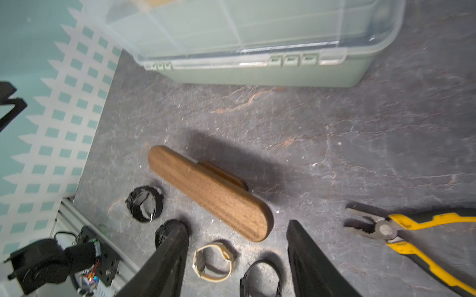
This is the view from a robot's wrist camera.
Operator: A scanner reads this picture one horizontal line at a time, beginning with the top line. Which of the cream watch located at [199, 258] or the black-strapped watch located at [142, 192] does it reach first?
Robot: The black-strapped watch
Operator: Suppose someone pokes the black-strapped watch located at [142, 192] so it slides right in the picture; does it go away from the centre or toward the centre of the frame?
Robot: Toward the centre
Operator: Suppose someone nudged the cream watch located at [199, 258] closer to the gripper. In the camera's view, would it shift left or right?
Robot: Right
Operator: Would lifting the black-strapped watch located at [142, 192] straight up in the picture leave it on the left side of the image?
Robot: Yes
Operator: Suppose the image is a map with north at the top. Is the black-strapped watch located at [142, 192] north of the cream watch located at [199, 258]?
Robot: Yes
